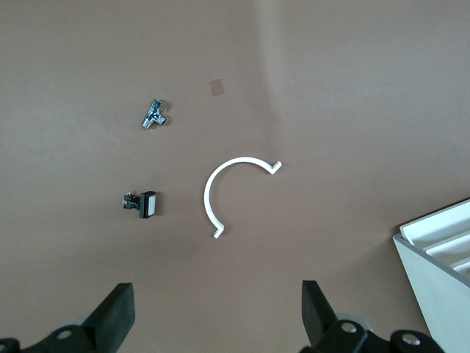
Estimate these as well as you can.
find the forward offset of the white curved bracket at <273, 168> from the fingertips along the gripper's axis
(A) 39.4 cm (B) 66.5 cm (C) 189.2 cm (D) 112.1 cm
(A)
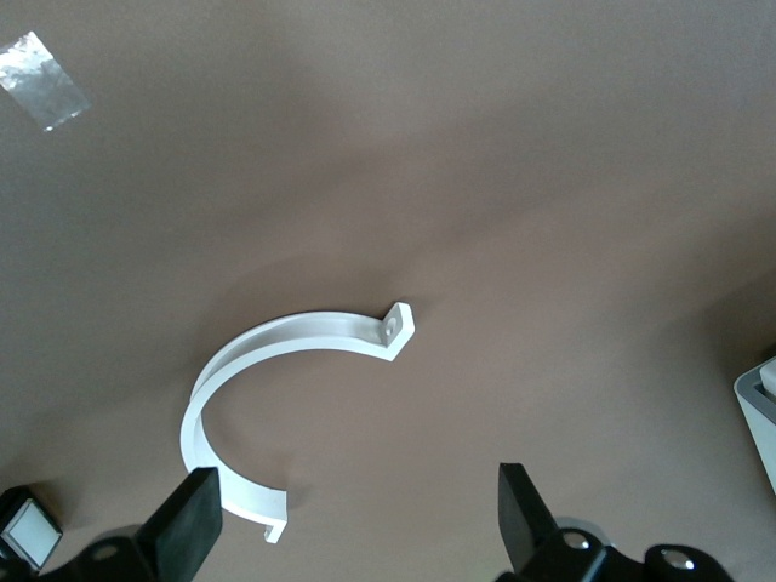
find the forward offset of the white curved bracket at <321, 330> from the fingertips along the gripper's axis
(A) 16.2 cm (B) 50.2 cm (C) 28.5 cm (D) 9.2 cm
(D)
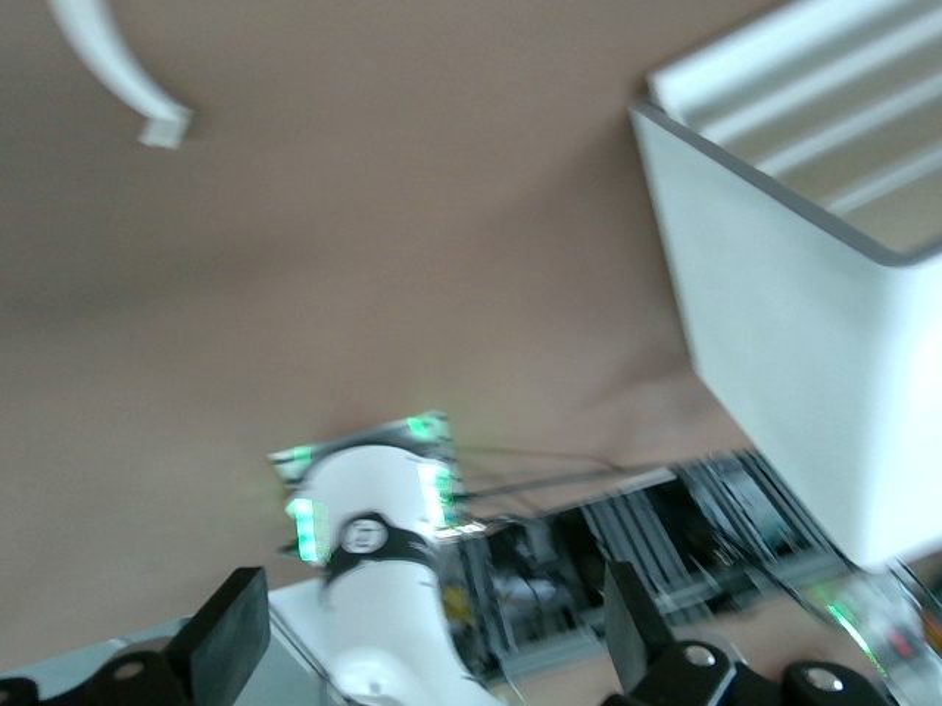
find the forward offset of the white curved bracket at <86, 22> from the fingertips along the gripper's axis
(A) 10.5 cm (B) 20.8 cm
(B)
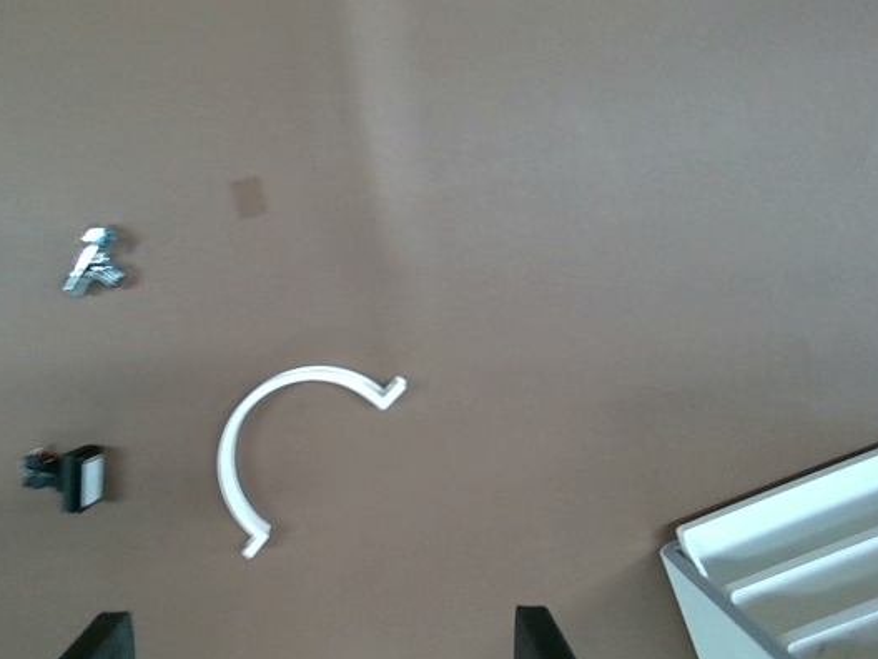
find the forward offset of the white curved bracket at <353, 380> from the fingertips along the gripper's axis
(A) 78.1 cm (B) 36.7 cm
(B)
